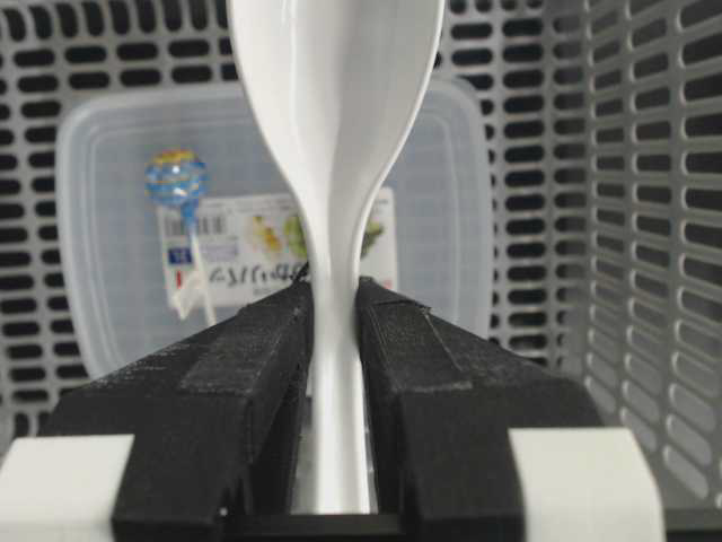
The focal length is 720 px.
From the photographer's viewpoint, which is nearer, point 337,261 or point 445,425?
point 445,425

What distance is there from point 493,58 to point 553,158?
6.9 centimetres

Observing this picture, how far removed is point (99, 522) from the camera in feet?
0.23

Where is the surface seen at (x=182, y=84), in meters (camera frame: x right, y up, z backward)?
(-0.096, 0.106, -0.416)

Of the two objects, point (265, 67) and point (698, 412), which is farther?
point (698, 412)

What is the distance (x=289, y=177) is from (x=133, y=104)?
0.703 feet

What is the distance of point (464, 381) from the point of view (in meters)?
0.10

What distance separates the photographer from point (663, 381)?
0.36m

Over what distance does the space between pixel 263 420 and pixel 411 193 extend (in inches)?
10.14

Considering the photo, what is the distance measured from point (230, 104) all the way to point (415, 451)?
0.937 ft

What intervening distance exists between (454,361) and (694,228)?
279mm

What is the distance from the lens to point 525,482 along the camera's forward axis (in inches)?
2.84

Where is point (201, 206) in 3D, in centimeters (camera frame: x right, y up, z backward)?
(-7.1, 2.9, -34.7)

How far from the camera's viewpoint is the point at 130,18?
15.93 inches

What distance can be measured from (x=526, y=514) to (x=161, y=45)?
1.279 ft

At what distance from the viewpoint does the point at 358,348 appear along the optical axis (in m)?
0.15

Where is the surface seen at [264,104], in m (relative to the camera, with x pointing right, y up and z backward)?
(-0.018, 0.034, -0.152)

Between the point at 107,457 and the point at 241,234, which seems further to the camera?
the point at 241,234

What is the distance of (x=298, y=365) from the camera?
140 mm

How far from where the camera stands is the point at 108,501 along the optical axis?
71 millimetres

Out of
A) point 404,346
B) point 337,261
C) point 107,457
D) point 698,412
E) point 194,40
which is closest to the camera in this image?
point 107,457

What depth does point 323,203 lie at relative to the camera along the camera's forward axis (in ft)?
0.51

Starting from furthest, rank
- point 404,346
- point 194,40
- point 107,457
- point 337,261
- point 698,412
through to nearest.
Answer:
point 194,40 > point 698,412 > point 337,261 > point 404,346 > point 107,457
